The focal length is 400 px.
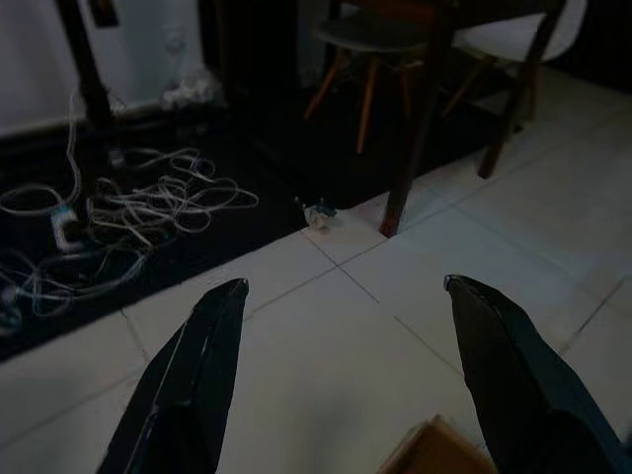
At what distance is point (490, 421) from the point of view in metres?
0.088

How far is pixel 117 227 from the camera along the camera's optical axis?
1154 mm

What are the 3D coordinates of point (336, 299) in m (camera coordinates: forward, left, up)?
(1.044, -0.053, -0.162)

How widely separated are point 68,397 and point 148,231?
0.480m

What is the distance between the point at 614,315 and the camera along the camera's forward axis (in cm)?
105.3

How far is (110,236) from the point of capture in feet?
3.700

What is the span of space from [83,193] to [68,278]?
348 mm

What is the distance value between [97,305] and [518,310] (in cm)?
106.4

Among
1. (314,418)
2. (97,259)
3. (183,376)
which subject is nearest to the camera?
(183,376)

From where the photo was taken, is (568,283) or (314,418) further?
(568,283)

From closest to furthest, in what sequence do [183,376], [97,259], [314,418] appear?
[183,376] → [314,418] → [97,259]

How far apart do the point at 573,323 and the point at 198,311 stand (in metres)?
1.172

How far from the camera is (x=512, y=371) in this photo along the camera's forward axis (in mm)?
79

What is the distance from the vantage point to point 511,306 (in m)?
0.091

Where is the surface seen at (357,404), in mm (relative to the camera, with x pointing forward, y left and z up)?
(849, -90, -353)

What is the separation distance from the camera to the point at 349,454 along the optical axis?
77.8 cm

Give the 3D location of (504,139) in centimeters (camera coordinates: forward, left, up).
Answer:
(140.9, -66.7, 34.7)

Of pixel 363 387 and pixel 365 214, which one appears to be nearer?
pixel 363 387

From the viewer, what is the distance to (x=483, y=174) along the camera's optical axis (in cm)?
150.7

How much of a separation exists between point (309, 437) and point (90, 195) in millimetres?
977

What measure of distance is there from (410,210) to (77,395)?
3.410 feet

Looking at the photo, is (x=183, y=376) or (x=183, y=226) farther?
(x=183, y=226)

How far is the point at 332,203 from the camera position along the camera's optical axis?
1.321 m
